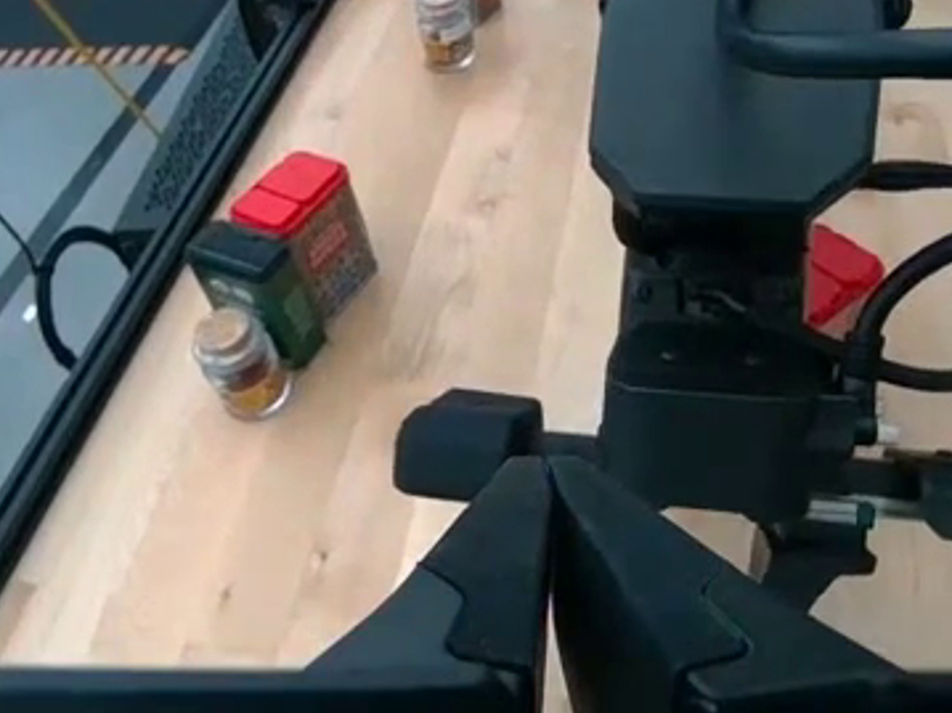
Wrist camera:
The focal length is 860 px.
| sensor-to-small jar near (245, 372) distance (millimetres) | 467 |
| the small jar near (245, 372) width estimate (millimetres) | 38 |
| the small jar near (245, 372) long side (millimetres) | 64 |
